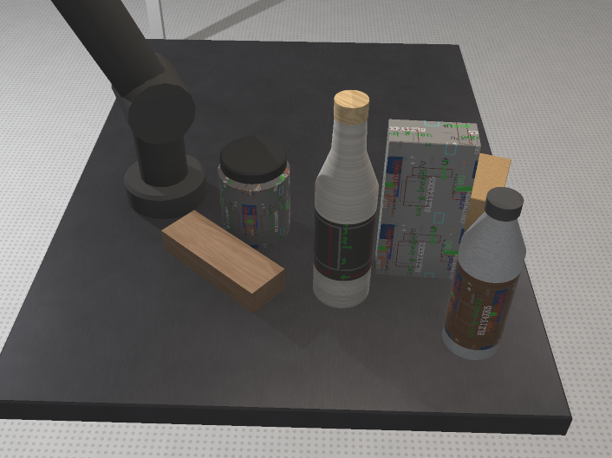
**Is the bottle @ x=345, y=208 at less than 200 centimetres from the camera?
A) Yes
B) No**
A

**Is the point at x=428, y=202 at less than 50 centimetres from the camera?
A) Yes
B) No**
B

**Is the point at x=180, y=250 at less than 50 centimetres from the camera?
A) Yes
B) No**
B

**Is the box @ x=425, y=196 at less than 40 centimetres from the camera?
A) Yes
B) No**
B

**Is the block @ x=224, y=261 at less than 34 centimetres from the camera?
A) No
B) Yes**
A

